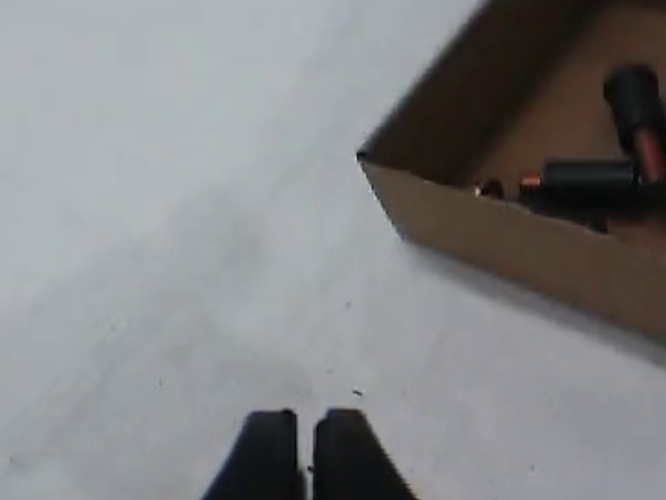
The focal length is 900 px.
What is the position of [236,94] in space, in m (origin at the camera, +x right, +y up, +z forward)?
(-0.051, 0.083, 0.470)

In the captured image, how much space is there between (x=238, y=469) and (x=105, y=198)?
38.3 centimetres

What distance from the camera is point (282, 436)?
0.345 ft

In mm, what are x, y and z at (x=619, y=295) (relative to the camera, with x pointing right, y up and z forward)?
(92, -15, 293)

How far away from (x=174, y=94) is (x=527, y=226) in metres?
0.26

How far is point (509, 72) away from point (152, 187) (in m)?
0.18

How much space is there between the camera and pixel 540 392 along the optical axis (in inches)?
11.98

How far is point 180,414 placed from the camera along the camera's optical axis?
1.168 ft

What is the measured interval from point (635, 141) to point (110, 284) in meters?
0.24

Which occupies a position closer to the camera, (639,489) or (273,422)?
(273,422)

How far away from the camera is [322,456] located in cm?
10.1

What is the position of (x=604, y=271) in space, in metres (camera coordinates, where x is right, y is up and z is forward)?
(0.086, -0.007, 0.289)

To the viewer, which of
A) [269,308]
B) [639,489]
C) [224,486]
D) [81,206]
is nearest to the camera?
[224,486]

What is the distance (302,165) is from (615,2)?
6.26 inches

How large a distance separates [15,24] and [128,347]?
331mm

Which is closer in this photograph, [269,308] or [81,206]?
[269,308]

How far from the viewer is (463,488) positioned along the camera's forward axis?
29.4 cm

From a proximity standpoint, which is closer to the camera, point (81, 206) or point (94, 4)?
point (81, 206)

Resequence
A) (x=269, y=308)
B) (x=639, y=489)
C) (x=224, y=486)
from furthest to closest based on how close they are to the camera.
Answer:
(x=269, y=308) → (x=639, y=489) → (x=224, y=486)

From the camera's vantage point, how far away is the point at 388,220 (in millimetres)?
376

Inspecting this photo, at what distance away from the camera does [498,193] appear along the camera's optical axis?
361mm

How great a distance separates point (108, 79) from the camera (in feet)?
1.73

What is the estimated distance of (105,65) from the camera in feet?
1.77
